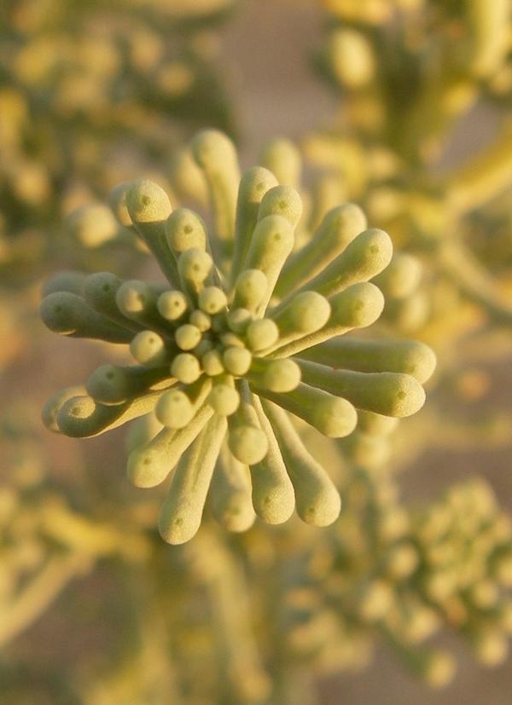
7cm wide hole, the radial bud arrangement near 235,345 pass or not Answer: yes
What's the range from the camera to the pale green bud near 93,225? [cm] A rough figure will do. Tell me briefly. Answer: Close to 14cm.
